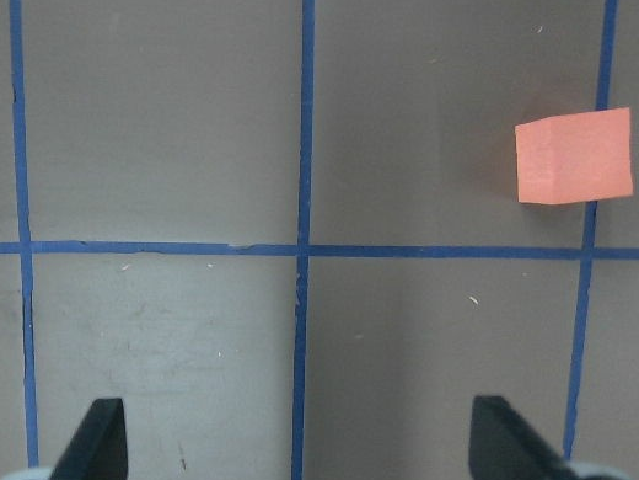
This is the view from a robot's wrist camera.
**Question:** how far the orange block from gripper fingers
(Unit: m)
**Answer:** The orange block is 0.356 m away.

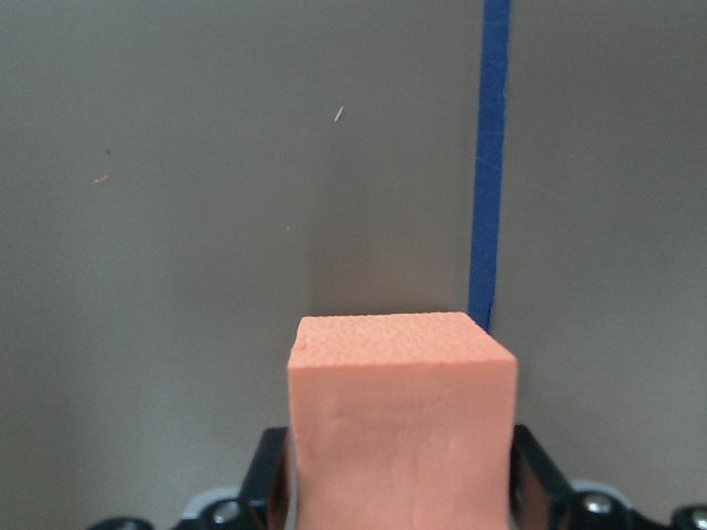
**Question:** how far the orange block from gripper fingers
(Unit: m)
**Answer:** The orange block is 0.034 m away.

